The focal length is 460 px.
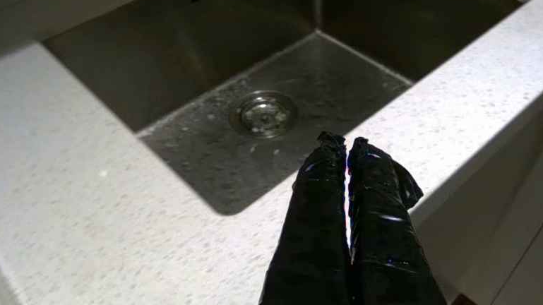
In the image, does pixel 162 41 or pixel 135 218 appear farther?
pixel 162 41

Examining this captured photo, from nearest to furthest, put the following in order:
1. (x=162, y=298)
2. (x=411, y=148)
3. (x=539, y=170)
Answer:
(x=162, y=298), (x=411, y=148), (x=539, y=170)

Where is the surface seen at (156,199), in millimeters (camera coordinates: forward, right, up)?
(377, -93, -39)

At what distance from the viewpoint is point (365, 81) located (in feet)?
2.599

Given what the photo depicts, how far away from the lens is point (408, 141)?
1.342 ft

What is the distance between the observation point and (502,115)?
42.3 centimetres

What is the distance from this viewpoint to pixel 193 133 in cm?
76.8

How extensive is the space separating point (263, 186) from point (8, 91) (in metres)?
0.336

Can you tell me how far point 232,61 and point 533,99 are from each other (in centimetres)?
51.3

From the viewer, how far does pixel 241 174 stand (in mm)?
697

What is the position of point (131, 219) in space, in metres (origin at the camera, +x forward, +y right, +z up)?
(0.368, -0.111, -0.054)

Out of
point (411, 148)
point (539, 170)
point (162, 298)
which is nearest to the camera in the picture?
point (162, 298)

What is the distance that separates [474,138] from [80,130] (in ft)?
1.202

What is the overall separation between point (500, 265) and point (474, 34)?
53.0 cm

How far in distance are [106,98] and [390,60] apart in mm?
464

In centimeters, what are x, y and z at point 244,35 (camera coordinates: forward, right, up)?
(81.3, -4.5, 19.8)

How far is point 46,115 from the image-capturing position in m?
0.476

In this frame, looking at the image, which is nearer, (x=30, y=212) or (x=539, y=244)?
(x=30, y=212)

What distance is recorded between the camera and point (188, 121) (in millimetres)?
787

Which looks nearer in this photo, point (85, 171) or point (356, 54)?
point (85, 171)

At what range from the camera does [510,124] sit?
421 mm

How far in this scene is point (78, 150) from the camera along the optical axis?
17.13 inches
